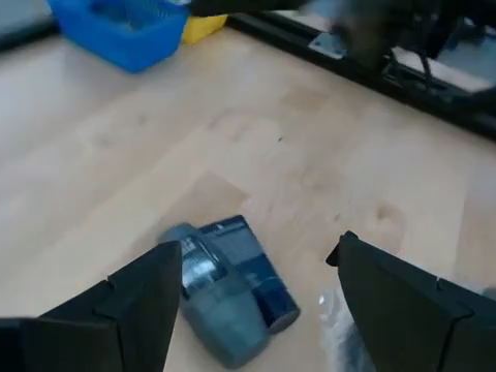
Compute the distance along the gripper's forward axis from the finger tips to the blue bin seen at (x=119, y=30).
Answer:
12.2 in
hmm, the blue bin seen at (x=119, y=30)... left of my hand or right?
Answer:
left
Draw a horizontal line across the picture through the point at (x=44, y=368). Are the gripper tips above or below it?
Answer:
above
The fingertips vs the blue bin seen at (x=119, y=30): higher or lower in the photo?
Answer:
lower
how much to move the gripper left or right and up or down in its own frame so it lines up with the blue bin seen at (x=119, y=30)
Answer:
left by 5.2 in and up by 3.8 in
